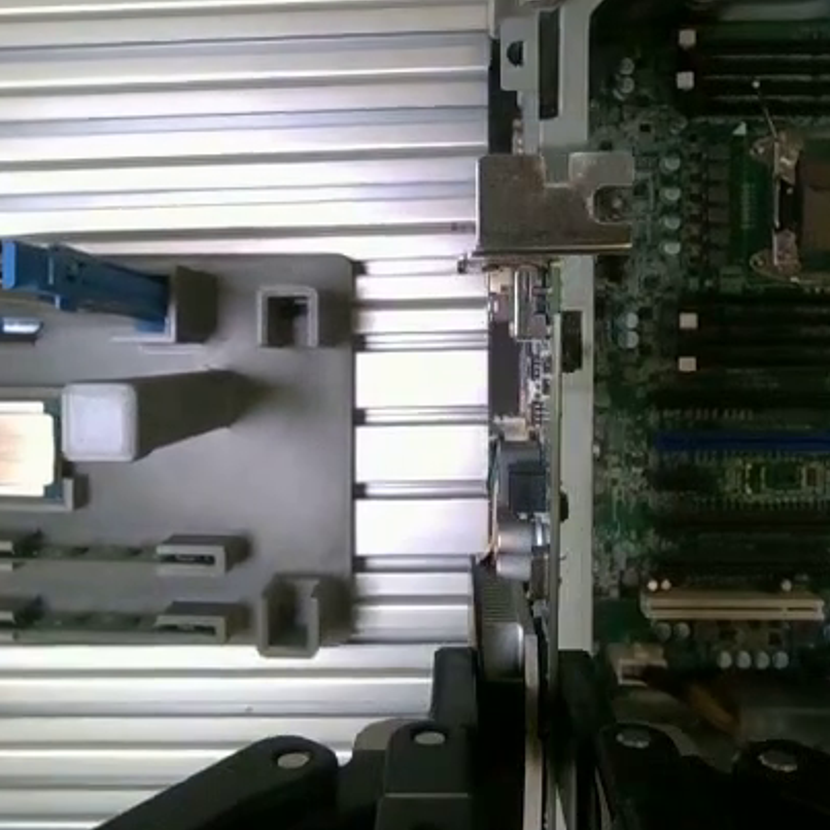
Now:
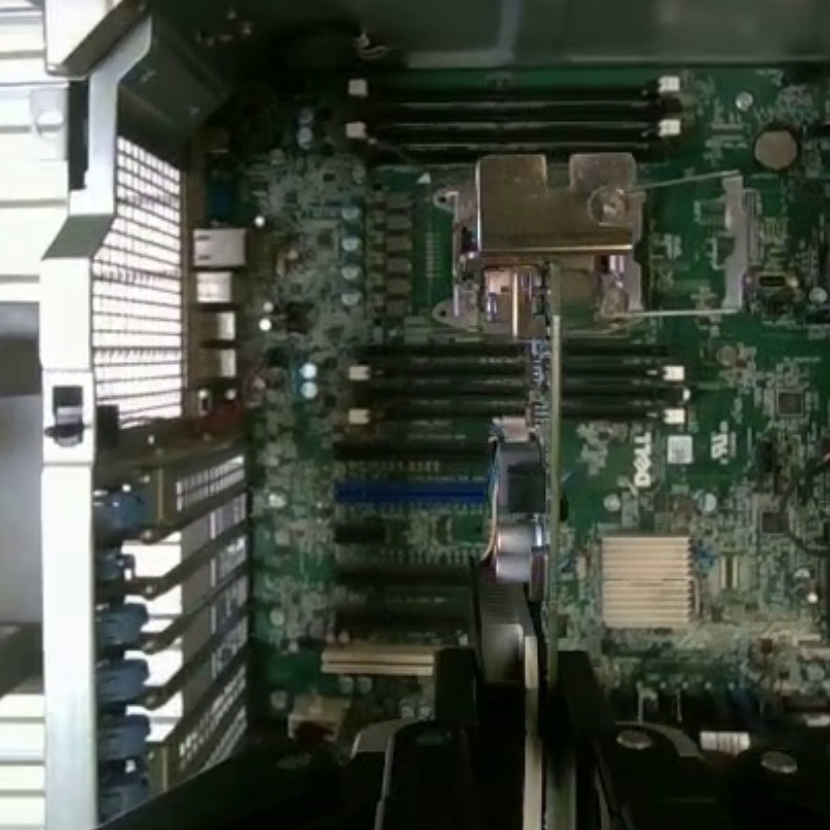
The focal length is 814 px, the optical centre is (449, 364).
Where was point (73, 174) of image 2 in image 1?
[543, 104]
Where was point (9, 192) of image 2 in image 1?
[301, 145]
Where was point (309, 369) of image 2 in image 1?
[632, 318]
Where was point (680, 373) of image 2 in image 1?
out of view
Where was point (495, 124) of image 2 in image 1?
[810, 77]
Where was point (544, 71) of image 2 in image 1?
out of view
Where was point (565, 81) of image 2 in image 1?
out of view
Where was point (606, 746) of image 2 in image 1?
on the gripper
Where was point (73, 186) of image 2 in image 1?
[542, 116]
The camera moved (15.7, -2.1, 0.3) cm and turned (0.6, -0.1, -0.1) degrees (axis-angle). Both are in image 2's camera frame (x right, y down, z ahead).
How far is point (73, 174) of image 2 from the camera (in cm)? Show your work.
Same point in image 1: (543, 104)
Lens distortion: small
Corrected for the turn = (543, 104) rotated by (-0.6, 0.1, 0.1) degrees = (545, 113)
Parallax in x = 545 - 73 = 472 px
Pixels from centre = 545 - 449 = 96 px
Depth = (focal length * move right - pixels from centre * move ahead) / parallax = (814 * 15.7 - 96 * 0.3) / 472 = (12779.8 - 28.8) / 472 = 12751 / 472 = 27.0 cm
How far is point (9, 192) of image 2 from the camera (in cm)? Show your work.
Same point in image 1: (301, 145)
Lens distortion: small
Corrected for the turn = (301, 145) rotated by (-0.6, 0.1, 0.1) degrees = (303, 154)
Parallax in x = 303 - 9 = 294 px
Pixels from centre = 303 - 449 = -146 px
Depth = (focal length * move right - pixels from centre * move ahead) / parallax = (814 * 15.7 - (-146) * 0.3) / 294 = (12779.8 - (-43.8)) / 294 = 12823.6 / 294 = 43.6 cm
